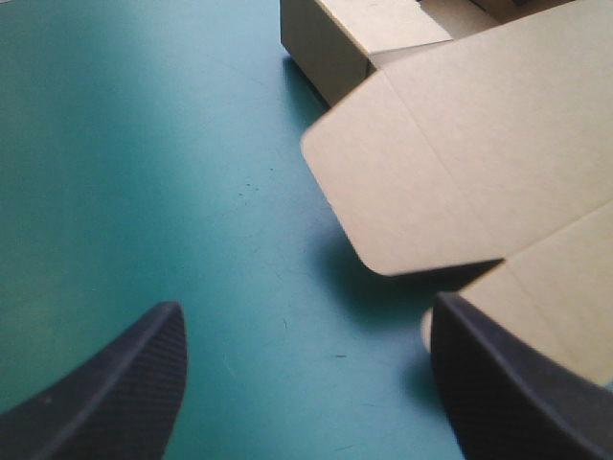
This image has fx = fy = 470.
Q1. Estimate how far from the lens pixel (33, 309) is. In cm, please. Leave out the unit.
A1. 39.8

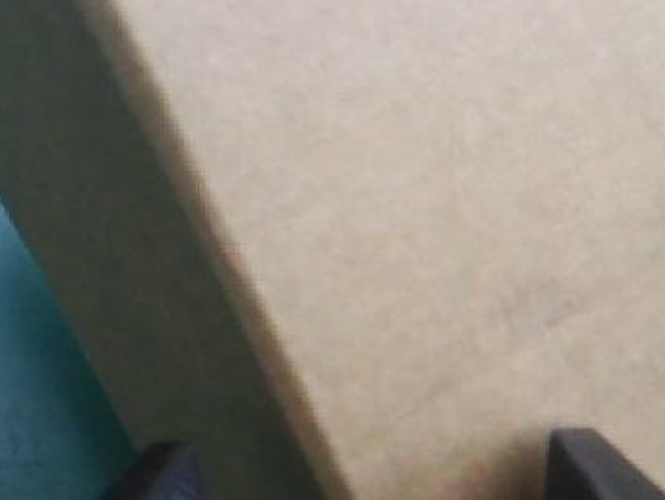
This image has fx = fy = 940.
Q2. Estimate how far from the lens pixel (185, 27) is. In cm, please. Leave out the unit.
A2. 10.5

